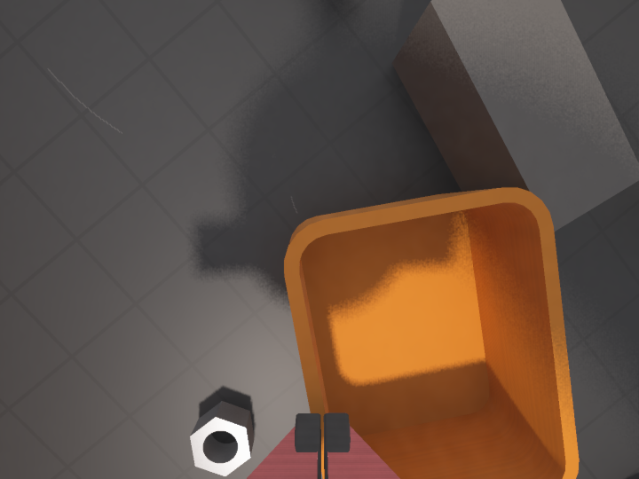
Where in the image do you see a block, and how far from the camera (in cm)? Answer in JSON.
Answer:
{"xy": [516, 103], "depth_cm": 11.7}

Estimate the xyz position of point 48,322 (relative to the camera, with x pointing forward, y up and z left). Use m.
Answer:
(0.162, -0.039, 0.128)

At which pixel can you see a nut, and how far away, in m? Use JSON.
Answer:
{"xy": [217, 451], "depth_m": 0.166}

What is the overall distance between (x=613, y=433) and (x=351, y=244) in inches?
6.94

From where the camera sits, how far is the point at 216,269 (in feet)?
0.539

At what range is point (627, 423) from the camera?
0.603 ft

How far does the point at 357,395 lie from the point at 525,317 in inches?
3.40

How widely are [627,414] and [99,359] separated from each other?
0.274 m

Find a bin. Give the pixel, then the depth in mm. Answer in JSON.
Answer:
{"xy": [438, 333], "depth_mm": 170}

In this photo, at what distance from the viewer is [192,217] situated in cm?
16.2

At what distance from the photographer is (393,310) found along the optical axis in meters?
0.168

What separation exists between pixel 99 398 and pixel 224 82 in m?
0.163

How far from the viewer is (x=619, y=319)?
178mm

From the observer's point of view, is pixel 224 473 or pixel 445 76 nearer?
pixel 445 76

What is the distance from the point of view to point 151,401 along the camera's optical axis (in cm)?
16.8

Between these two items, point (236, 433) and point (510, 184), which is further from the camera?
point (236, 433)

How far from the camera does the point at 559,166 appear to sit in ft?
0.393

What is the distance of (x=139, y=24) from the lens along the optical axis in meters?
0.153

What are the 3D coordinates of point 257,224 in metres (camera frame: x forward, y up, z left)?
(0.164, 0.007, 0.029)
